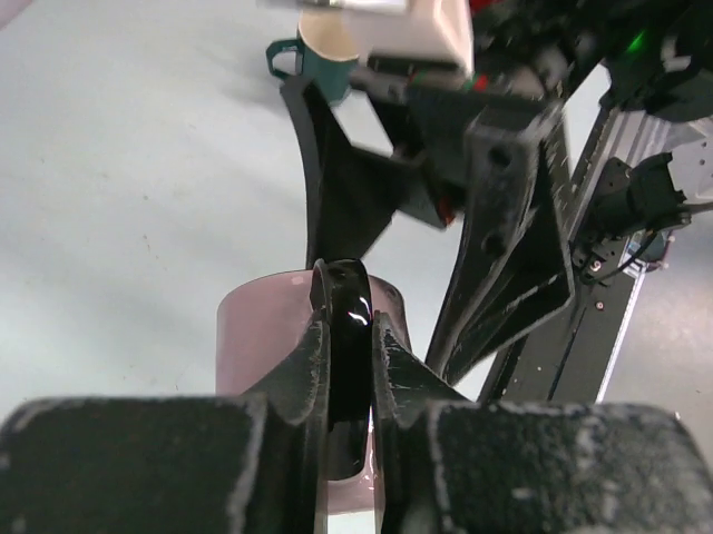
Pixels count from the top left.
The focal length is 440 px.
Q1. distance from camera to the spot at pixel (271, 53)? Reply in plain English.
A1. Somewhere near 468mm.

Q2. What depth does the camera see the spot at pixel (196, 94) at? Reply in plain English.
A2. It's about 530mm away.

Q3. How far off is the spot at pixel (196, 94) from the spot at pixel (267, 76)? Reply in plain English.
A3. My estimate is 93mm.

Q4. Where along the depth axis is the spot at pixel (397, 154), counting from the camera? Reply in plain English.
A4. I'd estimate 218mm.

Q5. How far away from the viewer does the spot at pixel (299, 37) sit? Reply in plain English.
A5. Roughly 460mm.

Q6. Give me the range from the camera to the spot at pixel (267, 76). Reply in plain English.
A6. It's 557mm away.

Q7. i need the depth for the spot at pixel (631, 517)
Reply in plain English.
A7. About 30mm.

